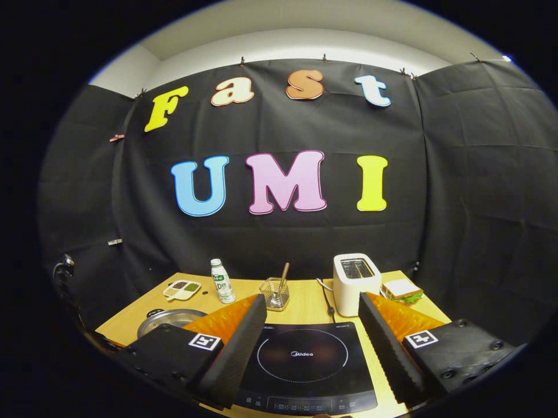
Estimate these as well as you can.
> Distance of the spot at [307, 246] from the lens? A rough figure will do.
Maybe 91 centimeters.
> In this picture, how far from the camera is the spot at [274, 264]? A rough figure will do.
About 94 centimeters.
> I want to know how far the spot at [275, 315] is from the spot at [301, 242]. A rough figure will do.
Roughly 45 centimeters.
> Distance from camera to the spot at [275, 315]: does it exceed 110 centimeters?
no
